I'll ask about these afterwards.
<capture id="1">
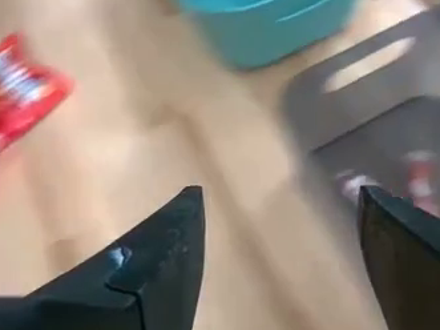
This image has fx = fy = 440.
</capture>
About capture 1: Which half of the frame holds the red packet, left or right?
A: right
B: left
B
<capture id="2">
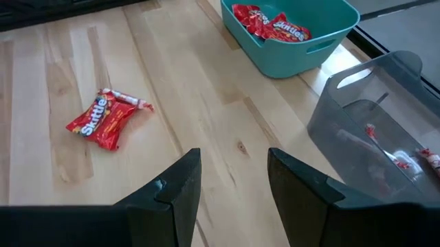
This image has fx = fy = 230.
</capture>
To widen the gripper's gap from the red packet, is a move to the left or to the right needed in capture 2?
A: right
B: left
A
